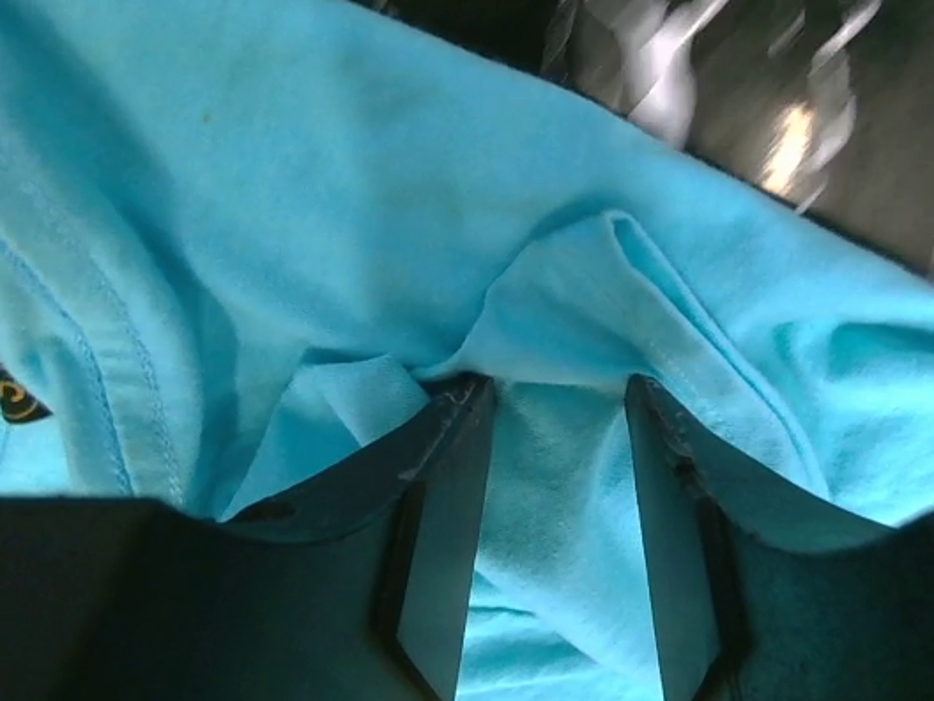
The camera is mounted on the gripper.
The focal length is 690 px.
Which way is the small dark label at pixel [20, 406] from the fingertips, left or right, and how far?
(A) left 10 cm (B) right 10 cm
Answer: (A) left 10 cm
Sideways distance, fingertips to the cloth at pixel [283, 211]?
(A) left 5 cm (B) right 5 cm
Answer: (A) left 5 cm
how far ahead of the gripper tips is the cloth at pixel [283, 211] along its axis
A rough figure will do.
Answer: 1 cm.
